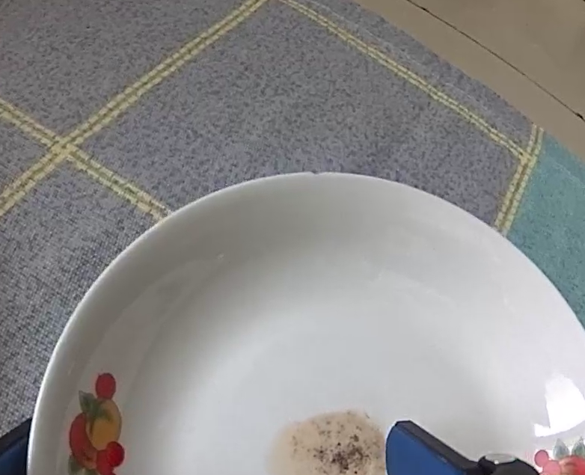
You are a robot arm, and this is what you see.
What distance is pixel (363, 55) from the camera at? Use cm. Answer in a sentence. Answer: The distance from the camera to pixel (363, 55) is 27.0 centimeters.
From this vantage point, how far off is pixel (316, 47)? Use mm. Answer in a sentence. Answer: From where the picture was taken, pixel (316, 47) is about 264 millimeters away.
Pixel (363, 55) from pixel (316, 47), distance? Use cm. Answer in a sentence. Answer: Going straight from pixel (363, 55) to pixel (316, 47) covers 2.4 centimeters.
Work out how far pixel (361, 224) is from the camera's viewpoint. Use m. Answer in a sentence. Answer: From the viewpoint of this photo, pixel (361, 224) is 0.170 meters away.
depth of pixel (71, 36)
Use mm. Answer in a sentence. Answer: Along the camera's viewing axis, pixel (71, 36) is 229 millimeters out.
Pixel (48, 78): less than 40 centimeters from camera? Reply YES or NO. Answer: YES
